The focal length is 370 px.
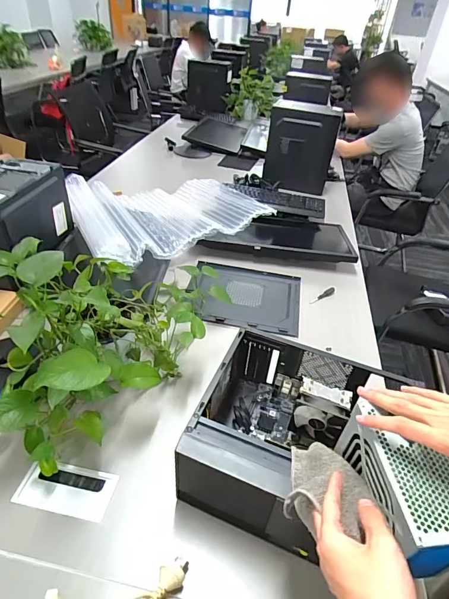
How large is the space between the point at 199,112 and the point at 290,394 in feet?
7.885

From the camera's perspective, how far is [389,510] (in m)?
0.383

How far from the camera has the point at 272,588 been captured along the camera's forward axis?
0.559 m

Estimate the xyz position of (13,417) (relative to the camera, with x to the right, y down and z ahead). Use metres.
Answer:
(-0.344, 0.193, 0.598)

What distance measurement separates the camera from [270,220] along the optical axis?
59.07 inches

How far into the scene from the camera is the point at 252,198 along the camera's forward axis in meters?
1.471

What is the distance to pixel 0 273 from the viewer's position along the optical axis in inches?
26.76

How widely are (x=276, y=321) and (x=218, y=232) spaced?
0.403m

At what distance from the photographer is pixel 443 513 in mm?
356

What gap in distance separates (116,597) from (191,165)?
1871mm

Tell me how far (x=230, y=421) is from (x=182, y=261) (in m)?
0.612

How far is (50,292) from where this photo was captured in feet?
2.548

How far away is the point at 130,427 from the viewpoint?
73.2cm

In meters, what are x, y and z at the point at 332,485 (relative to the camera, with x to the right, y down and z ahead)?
(0.116, 0.198, 0.390)

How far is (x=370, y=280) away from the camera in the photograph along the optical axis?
1.761 meters

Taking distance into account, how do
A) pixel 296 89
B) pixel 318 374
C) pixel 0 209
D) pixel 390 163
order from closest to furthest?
pixel 318 374 → pixel 0 209 → pixel 390 163 → pixel 296 89

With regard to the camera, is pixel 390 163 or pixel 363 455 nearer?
pixel 363 455

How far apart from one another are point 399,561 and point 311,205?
1387 mm

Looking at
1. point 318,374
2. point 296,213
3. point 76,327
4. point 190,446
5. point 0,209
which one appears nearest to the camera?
point 190,446

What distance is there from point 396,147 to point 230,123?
108.1 centimetres

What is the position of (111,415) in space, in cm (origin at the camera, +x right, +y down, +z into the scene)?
(-23.8, 24.6, 77.5)

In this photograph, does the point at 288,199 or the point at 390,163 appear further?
the point at 390,163
